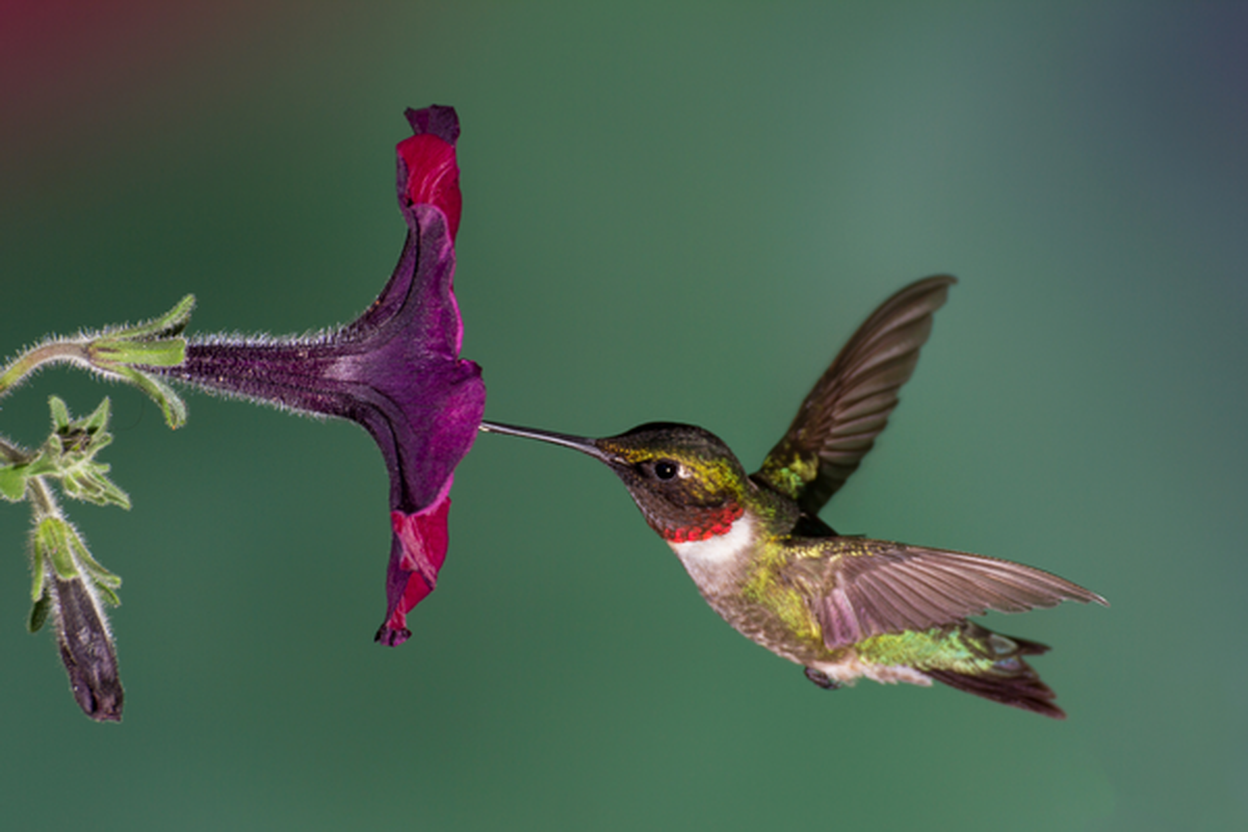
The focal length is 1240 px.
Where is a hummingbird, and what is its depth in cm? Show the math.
Position in the image: (818, 562)
Endpoints: (481, 425), (1061, 712)
Apparent size = √((1061 − 481)² + (712 − 425)²) = 647 px
Actual size ≈ 8.6 cm
Depth = focal length × actual size / apparent size = 1240 × 8.6 / 647 = 16.5 cm
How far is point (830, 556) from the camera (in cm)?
15.9
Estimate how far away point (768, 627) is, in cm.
16.7
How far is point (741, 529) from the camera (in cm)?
16.0
